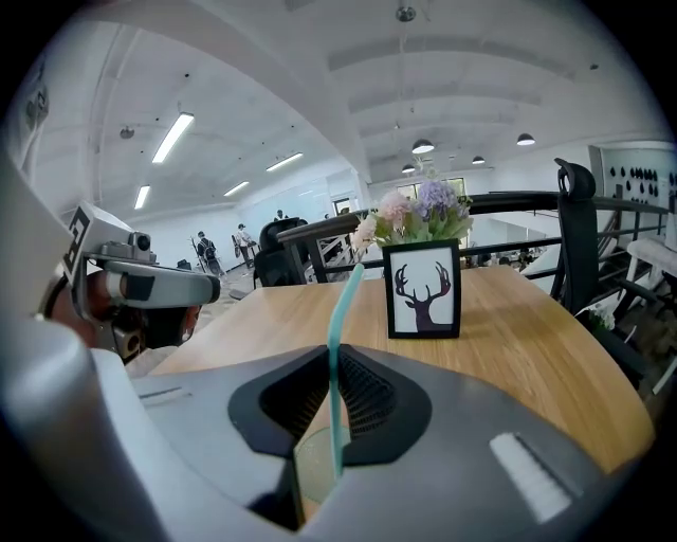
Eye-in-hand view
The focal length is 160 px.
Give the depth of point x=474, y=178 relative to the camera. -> Roughly 445.3 centimeters.
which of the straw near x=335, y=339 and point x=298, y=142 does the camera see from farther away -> Point x=298, y=142.
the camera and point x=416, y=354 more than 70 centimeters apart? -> No.
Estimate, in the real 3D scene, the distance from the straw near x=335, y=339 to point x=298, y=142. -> Roughly 554.5 centimeters.
